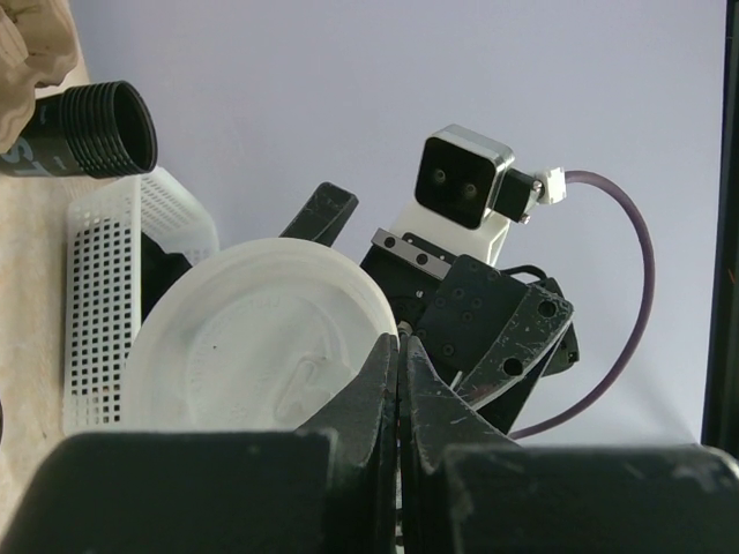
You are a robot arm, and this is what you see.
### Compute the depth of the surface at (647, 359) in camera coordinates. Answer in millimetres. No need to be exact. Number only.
892

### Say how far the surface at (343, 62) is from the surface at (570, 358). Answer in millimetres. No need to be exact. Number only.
604

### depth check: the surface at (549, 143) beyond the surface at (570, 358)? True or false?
True.

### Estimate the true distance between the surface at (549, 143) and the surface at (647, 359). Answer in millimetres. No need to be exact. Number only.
445

